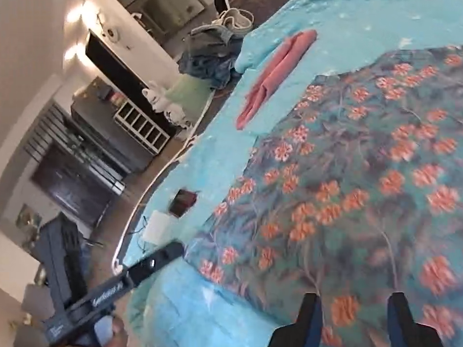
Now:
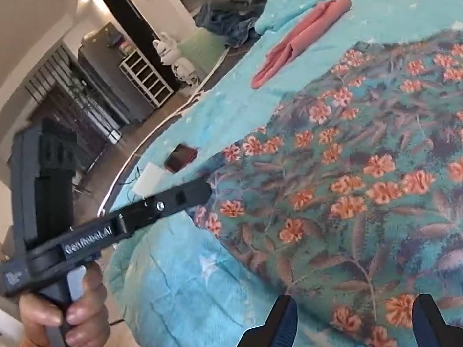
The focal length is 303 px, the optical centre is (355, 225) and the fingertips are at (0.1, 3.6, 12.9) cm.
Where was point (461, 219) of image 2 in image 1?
[386, 226]
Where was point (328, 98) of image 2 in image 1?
[289, 137]
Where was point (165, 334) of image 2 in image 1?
out of view
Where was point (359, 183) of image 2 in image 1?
[311, 209]
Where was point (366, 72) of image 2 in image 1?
[322, 105]
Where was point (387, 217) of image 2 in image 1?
[328, 234]
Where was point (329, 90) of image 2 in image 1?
[291, 129]
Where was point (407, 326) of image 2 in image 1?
[348, 323]
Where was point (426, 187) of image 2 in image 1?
[362, 203]
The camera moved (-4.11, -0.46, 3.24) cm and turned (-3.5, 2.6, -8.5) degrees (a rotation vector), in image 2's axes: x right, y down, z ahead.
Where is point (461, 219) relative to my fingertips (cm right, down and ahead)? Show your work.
Match in image 1: (386, 226)
Lens distortion: small
Corrected for the turn = (386, 226) rotated by (3.5, -2.6, 8.5) degrees = (373, 211)
Shift in x = 373 - 461 = -88 px
Pixels from centre = 373 - 355 = 18 px
Depth = (focal length · move right - pixels from centre · move ahead) / shift = (303 · (-4.11) - 18 · 3.24) / (-88) = (-1245.33 - 58.32) / (-88) = -1303.65 / (-88) = 14.8 cm
Right of the camera ≈ 5.4 cm
Down from the camera ≈ -0.3 cm
Offset = (right, down, depth) - fingertips = (5.4, -0.3, 14.8) - (0.1, 3.6, 12.9) = (5.3, -3.9, 1.9) cm
Between the fingers? no
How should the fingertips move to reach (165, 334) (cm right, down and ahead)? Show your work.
Match in image 1: out of view, so can't triangulate
Depth by eye ≈ 20.6 cm
Right of the camera ≈ -15.9 cm
Down from the camera ≈ 9.2 cm
Offset = (right, down, depth) - fingertips = (-15.9, 9.2, 20.6) - (0.1, 3.6, 12.9) = (-16.0, 5.6, 7.7) cm
Between the fingers? no
